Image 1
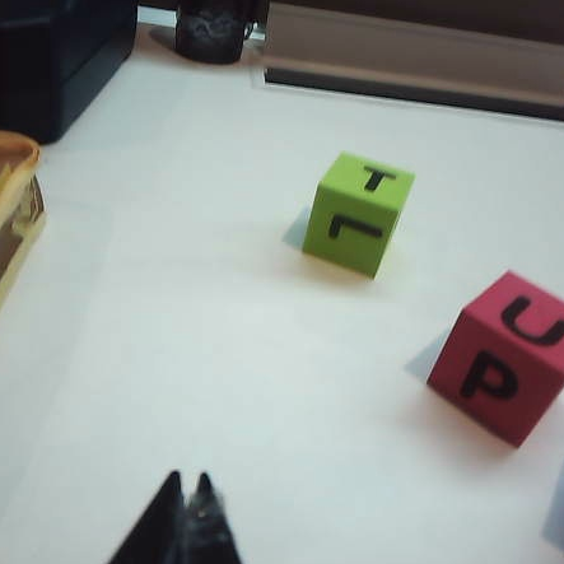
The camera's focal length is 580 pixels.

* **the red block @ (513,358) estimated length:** 7 centimeters
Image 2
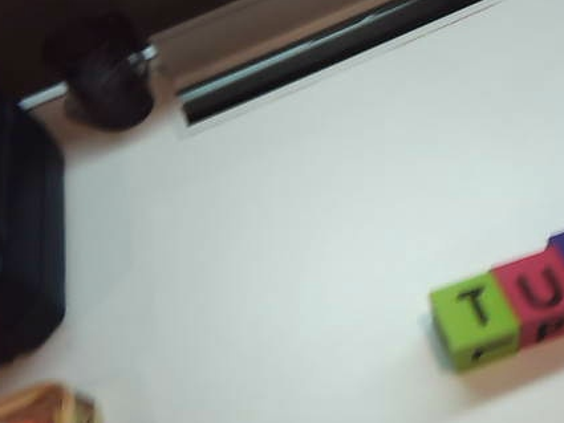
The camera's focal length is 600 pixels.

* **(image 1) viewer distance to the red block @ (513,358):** 26 centimeters
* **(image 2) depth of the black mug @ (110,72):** 64 centimeters
